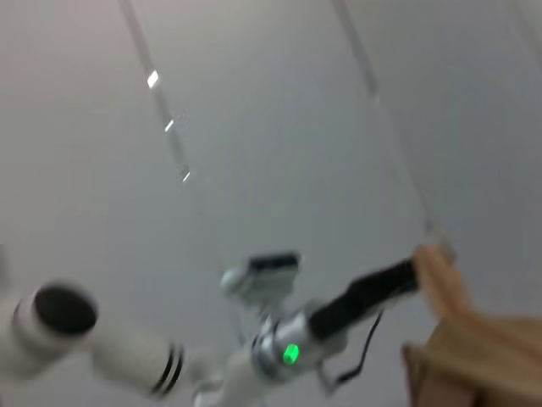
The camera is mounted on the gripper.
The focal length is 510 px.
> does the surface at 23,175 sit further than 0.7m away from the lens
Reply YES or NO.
YES
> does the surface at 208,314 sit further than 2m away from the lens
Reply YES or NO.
NO
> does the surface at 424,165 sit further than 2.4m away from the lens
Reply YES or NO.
NO
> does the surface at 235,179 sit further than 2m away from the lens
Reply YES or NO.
NO
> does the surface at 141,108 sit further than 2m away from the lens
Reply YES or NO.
NO
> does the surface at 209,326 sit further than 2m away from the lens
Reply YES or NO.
NO
